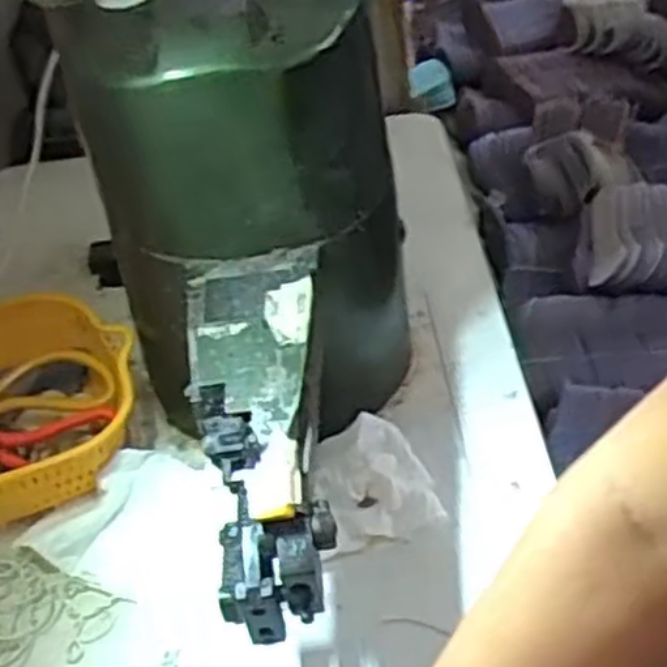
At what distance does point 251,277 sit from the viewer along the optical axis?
0.62 m

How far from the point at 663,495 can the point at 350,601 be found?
35.5 cm

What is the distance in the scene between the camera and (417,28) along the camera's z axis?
243.7 centimetres

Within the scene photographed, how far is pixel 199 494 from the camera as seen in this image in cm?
71.7

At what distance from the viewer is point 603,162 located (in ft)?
5.74

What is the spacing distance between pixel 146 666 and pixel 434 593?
8.07 inches

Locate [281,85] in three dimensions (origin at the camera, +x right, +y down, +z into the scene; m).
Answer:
(-0.030, -0.144, 0.576)

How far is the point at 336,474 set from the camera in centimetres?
69.6

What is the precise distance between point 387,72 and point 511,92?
46.10 inches

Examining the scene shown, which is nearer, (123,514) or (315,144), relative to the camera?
(315,144)

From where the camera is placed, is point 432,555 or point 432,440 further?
point 432,440

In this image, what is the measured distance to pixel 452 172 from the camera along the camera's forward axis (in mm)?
1187

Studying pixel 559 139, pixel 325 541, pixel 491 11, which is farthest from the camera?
pixel 491 11

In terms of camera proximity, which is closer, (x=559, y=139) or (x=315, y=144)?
(x=315, y=144)

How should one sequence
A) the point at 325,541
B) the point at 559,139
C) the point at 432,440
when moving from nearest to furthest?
the point at 325,541
the point at 432,440
the point at 559,139

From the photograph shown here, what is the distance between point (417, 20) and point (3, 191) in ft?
5.05

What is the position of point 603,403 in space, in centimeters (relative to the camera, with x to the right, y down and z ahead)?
(39.5, 10.3, 133.8)

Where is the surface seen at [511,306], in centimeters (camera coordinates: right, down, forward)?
(29.8, -4.3, 156.0)

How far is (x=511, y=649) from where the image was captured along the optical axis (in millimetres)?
352

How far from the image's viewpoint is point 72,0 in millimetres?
572

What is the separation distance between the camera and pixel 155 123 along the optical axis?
23.25 inches

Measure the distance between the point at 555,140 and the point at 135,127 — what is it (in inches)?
49.47

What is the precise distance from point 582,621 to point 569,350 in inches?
45.74
